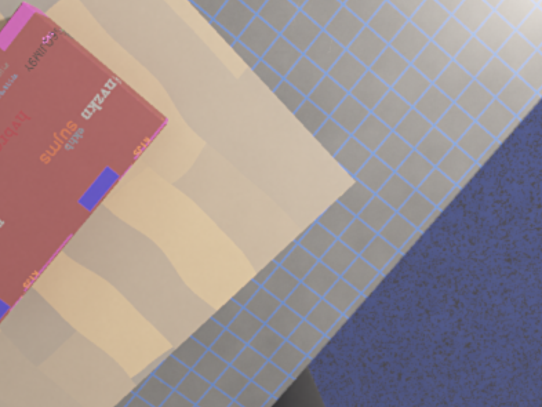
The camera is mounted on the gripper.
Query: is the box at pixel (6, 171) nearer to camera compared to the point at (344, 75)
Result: yes
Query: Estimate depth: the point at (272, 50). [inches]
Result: 16.3
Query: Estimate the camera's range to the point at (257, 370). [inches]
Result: 17.9
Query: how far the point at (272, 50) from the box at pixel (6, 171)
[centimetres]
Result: 18.2
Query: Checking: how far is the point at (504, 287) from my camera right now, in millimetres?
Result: 1327
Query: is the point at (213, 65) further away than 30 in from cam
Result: no
